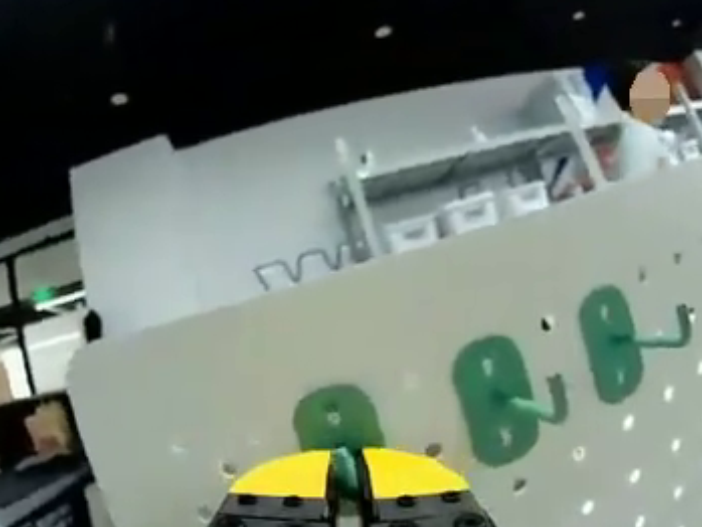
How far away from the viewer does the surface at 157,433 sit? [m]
Around 0.120 m.

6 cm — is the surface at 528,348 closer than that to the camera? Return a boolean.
false

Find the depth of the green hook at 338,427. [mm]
I'd say 125 mm.

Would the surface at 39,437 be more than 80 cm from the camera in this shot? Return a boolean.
true

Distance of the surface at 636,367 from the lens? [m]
0.136 m.

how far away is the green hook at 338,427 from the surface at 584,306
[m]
0.095 m

